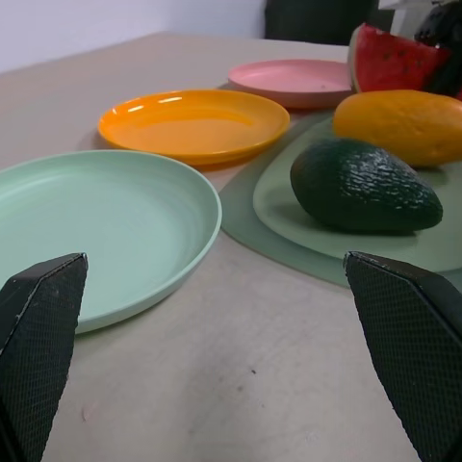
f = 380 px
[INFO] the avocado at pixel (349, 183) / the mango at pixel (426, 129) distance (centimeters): 11
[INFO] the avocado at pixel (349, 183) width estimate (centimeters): 5
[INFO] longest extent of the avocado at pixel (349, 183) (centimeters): 8
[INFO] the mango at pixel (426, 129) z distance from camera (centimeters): 27
